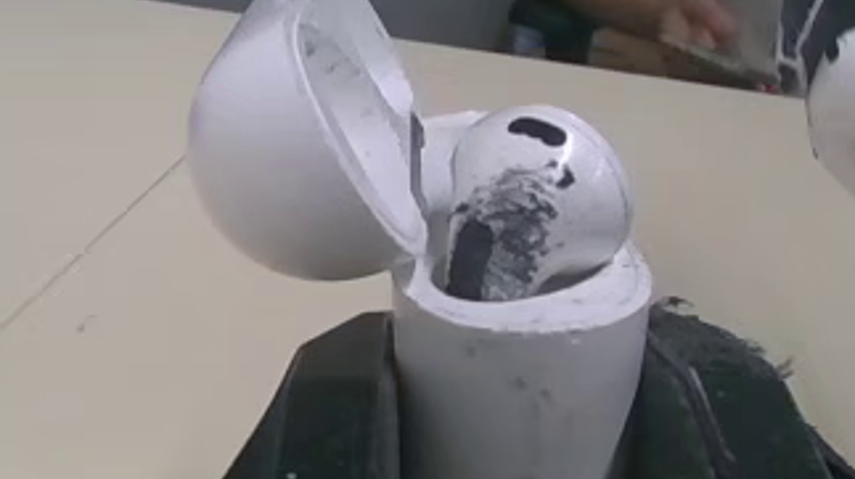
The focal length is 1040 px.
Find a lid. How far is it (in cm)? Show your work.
Location: (303, 123)
Edge pixels: (254, 2), (354, 276)
Apparent size = sqrt((354 - 254)**2 + (276 - 2)**2) = 292 px
True size ~ 2.2 cm
Depth = focal length * true size / apparent size = 1040 * 2.2 / 292 = 7.8 cm
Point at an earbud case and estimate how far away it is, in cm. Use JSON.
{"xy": [321, 173], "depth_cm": 7.3}
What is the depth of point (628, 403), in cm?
8.0
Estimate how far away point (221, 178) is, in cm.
7.5
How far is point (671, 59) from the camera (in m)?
0.945
